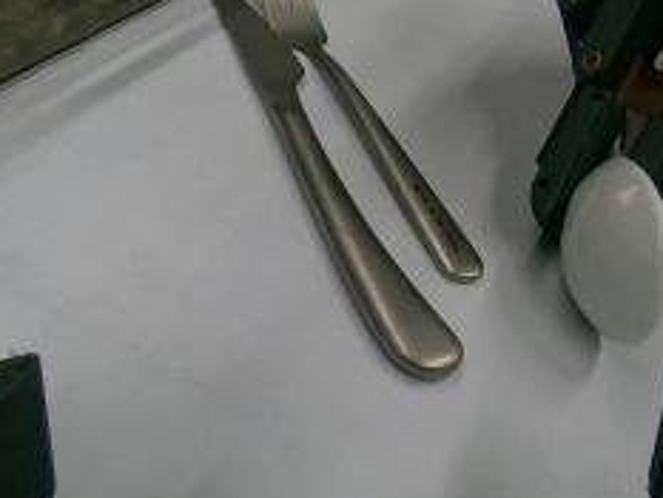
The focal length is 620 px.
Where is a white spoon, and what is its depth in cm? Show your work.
Pixel: (616, 249)
Opposite edges: (616, 157), (616, 340)
Apparent span = 340 - 157 = 183 px
True span ≈ 4.7 cm
Distance from the camera = focal length * true span / apparent span = 620 * 4.7 / 183 = 15.9 cm
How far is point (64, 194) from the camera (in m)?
0.18
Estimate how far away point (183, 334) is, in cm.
15.3
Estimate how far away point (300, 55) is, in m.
0.24
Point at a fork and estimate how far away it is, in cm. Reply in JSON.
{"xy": [305, 32], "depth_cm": 25.4}
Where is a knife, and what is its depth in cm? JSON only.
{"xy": [422, 348], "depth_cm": 15.4}
